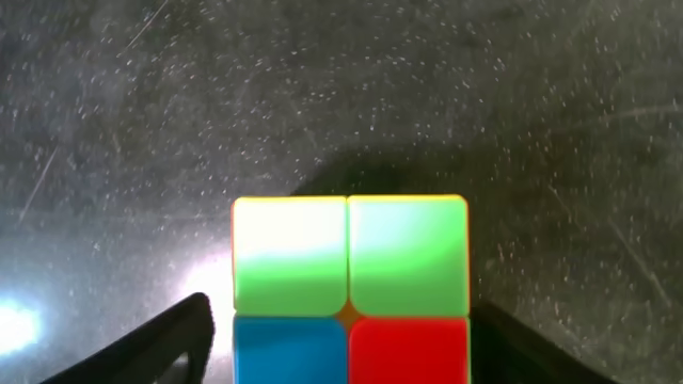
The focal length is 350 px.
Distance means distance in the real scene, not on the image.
point-to-point distance point (673, 195)–point (423, 284):
11 cm
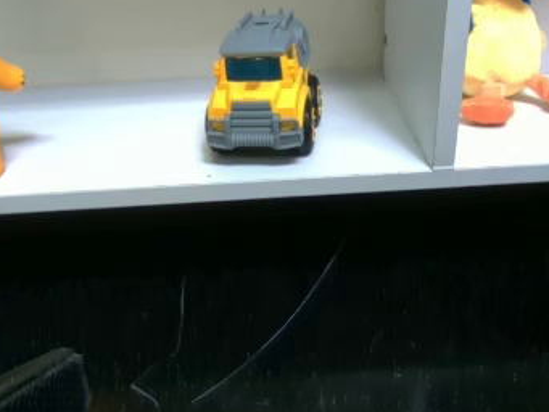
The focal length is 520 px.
point-to-point distance point (337, 221)–point (176, 387):
20 cm
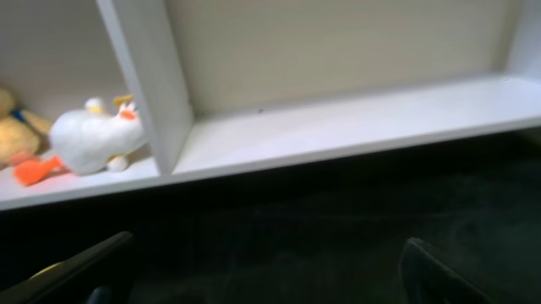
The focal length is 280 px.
point-to-point distance point (357, 43)–point (288, 290):
39 cm
